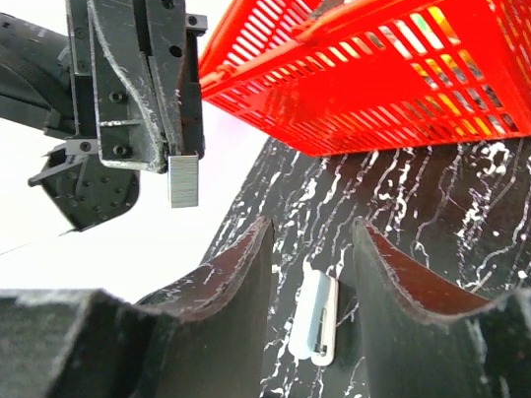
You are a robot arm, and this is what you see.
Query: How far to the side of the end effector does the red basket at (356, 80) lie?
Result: 4.0 centimetres right, approximately.
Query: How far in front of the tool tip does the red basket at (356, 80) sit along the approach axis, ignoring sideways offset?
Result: The red basket at (356, 80): 24.8 centimetres.
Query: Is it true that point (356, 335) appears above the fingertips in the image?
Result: No.
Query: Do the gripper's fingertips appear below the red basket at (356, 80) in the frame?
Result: Yes.
